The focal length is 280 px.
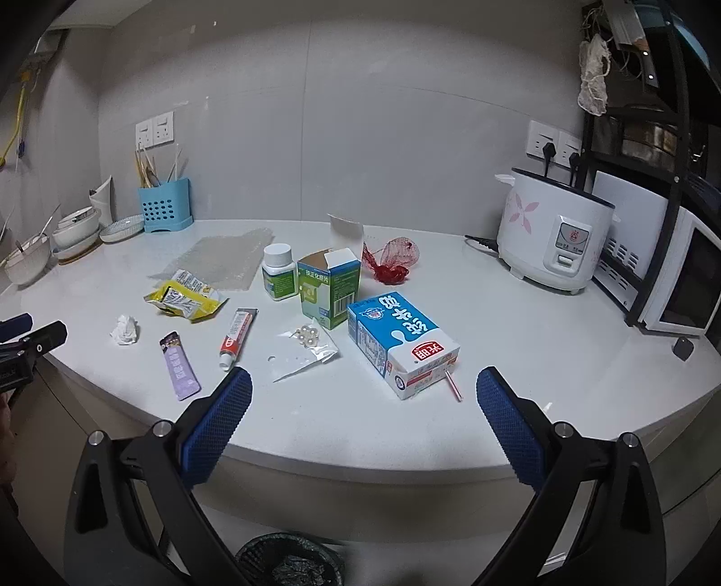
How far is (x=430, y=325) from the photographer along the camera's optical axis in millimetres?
269

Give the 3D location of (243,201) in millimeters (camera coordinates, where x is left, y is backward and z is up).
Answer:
(309, -617, 230)

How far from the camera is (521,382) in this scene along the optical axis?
26.0 cm

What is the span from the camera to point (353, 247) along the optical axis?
1.007 feet

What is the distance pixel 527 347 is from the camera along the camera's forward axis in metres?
0.309

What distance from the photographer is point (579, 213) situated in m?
0.339

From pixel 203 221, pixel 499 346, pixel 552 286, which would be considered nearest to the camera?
pixel 499 346

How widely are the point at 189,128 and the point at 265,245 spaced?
426mm

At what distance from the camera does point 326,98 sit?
1.594ft

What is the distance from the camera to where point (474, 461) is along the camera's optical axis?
0.607 ft

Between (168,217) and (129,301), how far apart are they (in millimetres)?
346

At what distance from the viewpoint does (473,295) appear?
1.334 feet

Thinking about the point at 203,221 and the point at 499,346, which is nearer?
the point at 499,346

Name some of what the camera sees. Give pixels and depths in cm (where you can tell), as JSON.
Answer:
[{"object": "rice cooker", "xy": [554, 235], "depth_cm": 37.8}, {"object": "blue milk carton", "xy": [401, 343], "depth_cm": 24.7}, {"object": "green box", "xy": [331, 289], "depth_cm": 29.1}, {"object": "white pill bottle", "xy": [280, 273], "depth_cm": 33.9}, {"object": "microwave", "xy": [681, 280]}]

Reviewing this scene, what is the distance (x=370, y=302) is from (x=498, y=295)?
241 millimetres

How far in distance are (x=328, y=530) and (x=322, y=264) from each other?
0.533 meters

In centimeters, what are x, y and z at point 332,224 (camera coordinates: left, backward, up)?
(4.0, -30.7, 7.9)

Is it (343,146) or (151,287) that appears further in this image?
(343,146)
